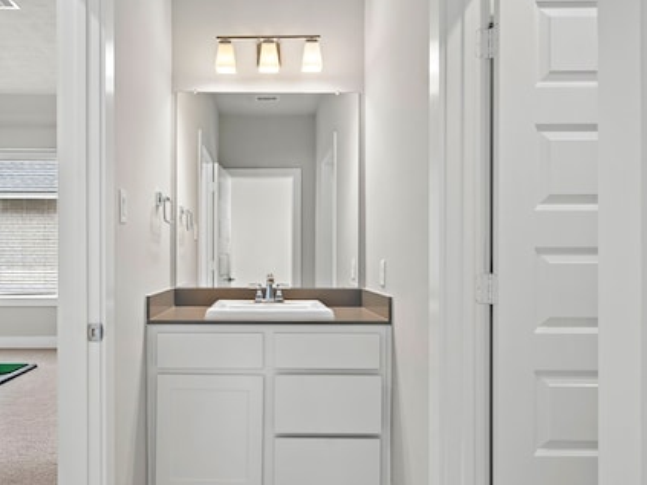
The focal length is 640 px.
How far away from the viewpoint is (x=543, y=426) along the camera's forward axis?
1.92 m

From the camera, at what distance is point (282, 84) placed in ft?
11.3

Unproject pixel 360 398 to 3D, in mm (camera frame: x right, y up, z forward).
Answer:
(152, -660, 2699)

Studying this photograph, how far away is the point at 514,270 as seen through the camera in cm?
191

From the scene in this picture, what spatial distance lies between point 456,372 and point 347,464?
3.17 ft

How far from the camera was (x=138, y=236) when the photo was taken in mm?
2417

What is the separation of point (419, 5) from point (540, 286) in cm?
105

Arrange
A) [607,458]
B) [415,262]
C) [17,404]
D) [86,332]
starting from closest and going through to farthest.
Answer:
[607,458], [86,332], [415,262], [17,404]

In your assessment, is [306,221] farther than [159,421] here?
Yes

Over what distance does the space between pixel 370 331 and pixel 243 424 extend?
0.67 meters

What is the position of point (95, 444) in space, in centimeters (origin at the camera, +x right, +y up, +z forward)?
(-69, -62, 187)

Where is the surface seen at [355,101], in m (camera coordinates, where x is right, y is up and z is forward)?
(0.16, 0.74, 3.43)

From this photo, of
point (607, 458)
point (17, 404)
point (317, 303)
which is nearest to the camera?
point (607, 458)

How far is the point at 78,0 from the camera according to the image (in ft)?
6.14

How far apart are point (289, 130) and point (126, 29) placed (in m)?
1.34

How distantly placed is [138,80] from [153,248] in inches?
28.6

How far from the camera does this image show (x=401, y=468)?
99.4 inches

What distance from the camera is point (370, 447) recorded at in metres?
2.68

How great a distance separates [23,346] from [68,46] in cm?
577

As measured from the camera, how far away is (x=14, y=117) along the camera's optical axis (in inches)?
255

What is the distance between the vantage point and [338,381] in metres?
2.70

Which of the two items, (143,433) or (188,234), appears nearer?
(143,433)

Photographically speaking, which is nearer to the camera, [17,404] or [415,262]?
[415,262]
